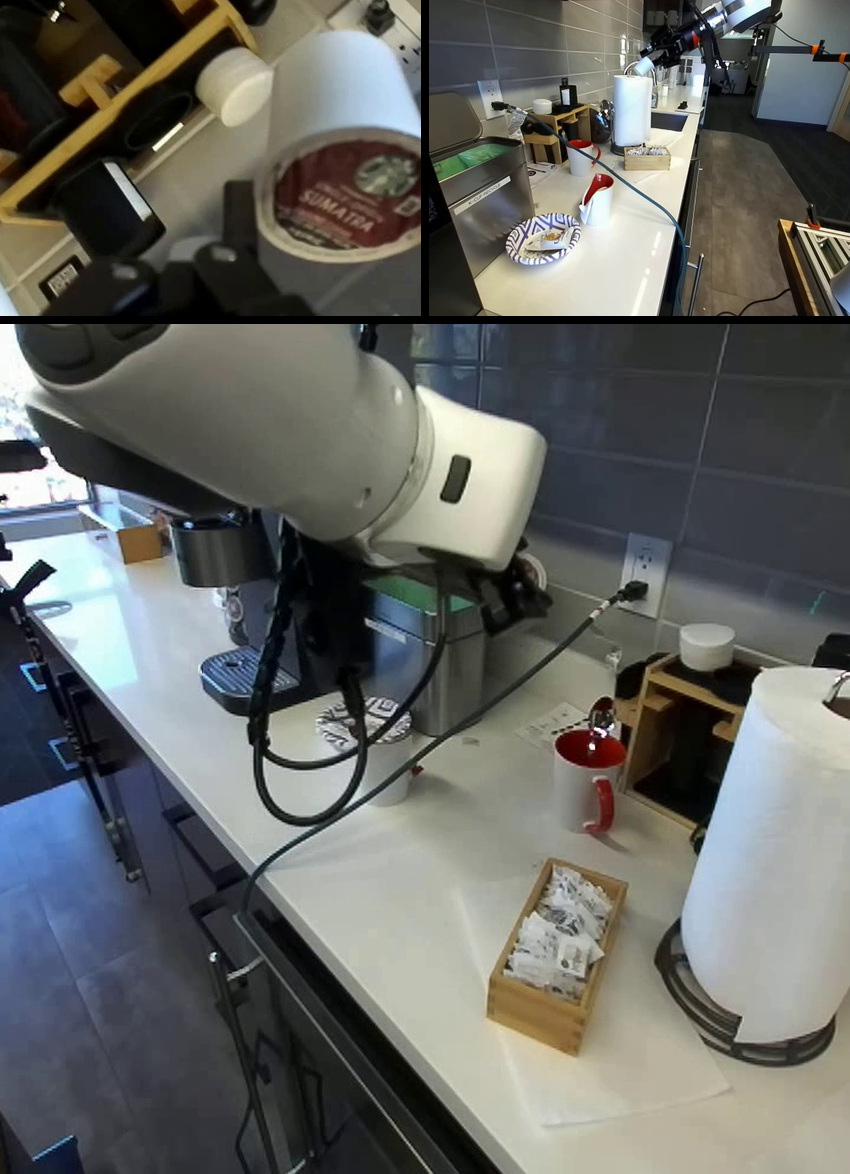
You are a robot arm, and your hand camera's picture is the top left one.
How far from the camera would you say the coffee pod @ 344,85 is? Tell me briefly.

15.7 cm or so.

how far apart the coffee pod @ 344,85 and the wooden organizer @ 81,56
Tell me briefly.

About 46.9 cm, straight-line.

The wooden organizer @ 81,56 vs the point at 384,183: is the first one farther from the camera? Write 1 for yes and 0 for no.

1

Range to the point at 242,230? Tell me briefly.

Close to 13.5 cm.

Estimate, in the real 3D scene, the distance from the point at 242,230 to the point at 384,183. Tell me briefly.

Estimated: 4.0 cm.

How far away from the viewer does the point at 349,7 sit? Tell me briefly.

Roughly 64.4 cm from the viewpoint.

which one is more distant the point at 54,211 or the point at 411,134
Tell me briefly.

The point at 54,211 is further away.

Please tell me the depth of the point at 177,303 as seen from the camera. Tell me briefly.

Somewhere near 11.7 cm.

